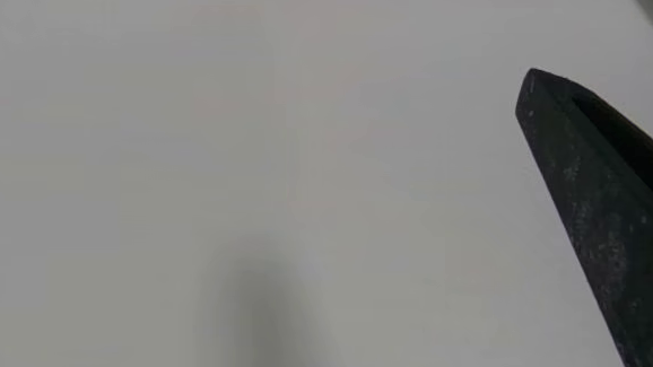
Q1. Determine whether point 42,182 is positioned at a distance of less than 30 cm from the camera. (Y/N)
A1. Y.

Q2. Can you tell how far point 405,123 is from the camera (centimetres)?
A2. Estimated at 24.0 cm.

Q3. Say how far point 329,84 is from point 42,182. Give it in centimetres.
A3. Roughly 10.0 cm.

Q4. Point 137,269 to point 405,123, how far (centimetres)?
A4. Just about 9.7 cm.

